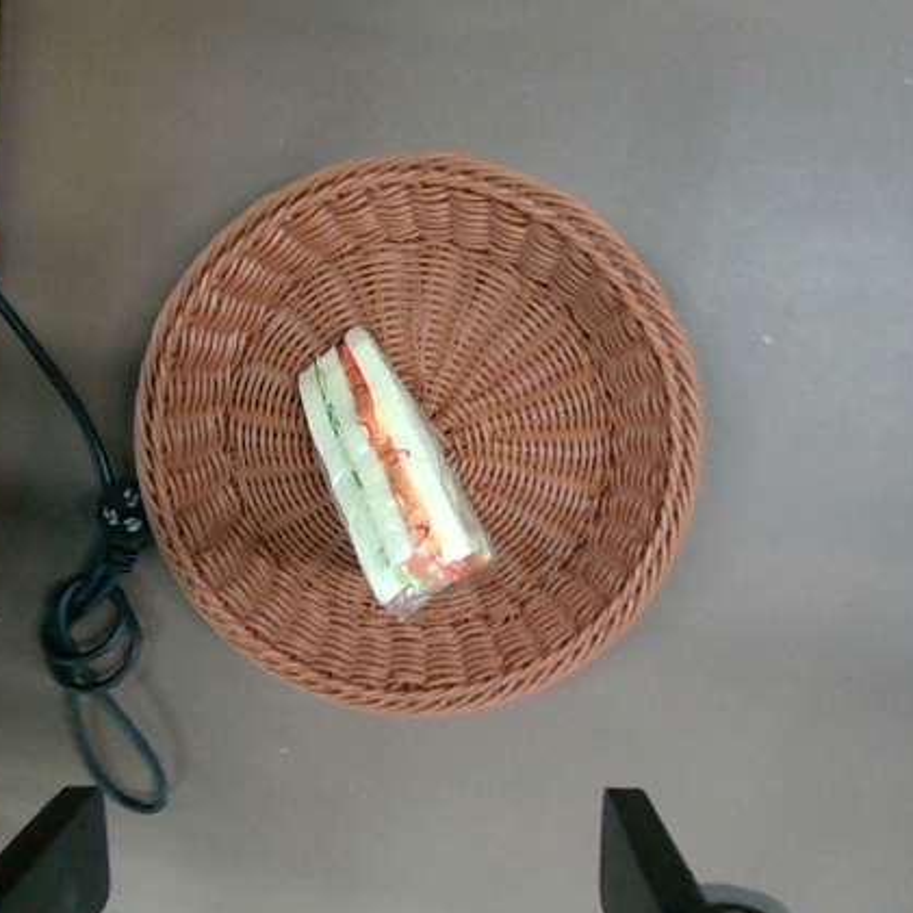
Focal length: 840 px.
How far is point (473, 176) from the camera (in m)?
0.396
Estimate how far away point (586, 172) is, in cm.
44.5
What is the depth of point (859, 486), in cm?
48.4
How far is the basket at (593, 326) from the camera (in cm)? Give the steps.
Real size ≈ 29.0 cm
Opposite edges: (135, 434), (701, 434)
Size in the image = 701 - 135 = 566 px
Distance = focal length * real size / size in the image = 840 * 29.0 / 566 = 43.0 cm
